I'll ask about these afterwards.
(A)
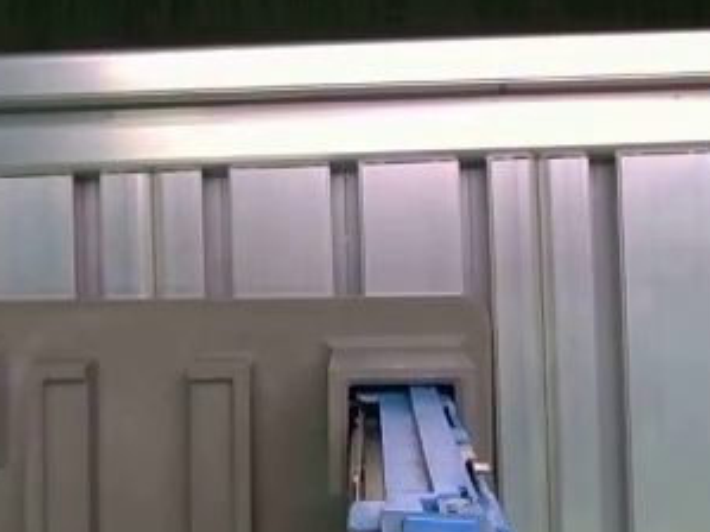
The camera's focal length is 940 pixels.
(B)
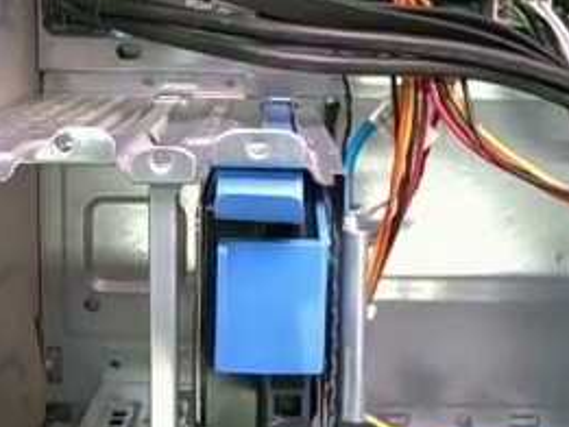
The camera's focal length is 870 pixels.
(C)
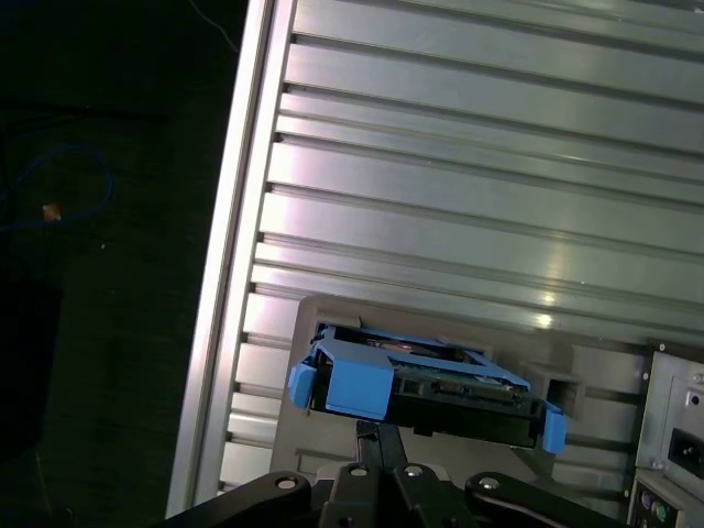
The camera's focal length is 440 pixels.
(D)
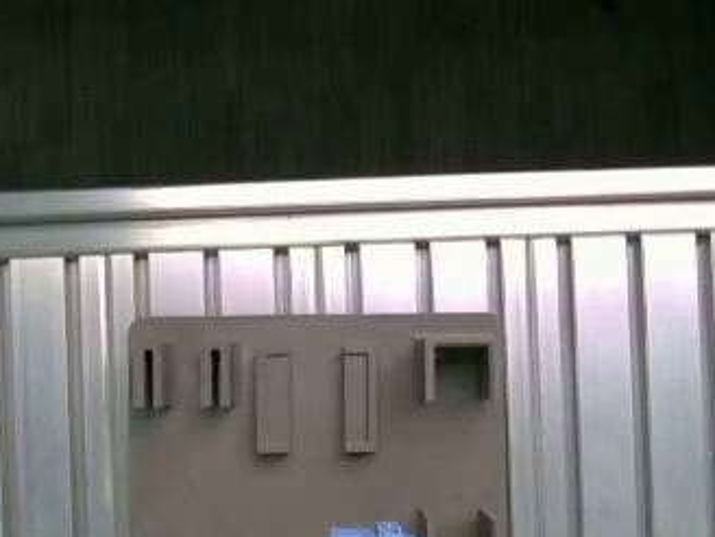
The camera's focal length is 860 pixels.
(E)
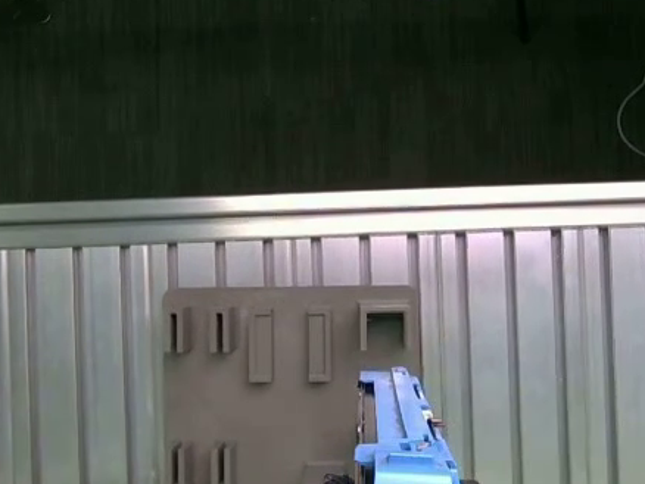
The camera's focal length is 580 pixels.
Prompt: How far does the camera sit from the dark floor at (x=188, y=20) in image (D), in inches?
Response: 53.6

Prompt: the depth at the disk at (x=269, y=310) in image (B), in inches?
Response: 6.6

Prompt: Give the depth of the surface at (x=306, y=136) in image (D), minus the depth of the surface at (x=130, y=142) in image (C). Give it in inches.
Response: 7.0

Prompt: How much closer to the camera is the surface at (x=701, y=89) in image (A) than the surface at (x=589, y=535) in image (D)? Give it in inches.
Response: 7.4

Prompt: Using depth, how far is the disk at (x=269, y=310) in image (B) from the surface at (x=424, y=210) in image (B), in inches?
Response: 6.6

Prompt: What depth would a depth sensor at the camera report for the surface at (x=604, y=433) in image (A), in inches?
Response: 11.6

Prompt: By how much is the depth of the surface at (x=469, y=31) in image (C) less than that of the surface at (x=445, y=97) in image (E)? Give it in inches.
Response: 38.1

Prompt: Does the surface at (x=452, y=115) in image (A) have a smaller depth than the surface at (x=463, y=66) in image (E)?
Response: Yes

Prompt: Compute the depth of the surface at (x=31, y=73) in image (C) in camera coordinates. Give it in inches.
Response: 45.5

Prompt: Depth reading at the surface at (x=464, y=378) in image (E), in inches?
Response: 18.6

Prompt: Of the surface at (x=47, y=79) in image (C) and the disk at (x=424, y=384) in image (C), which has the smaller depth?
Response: disk at (x=424, y=384) in image (C)

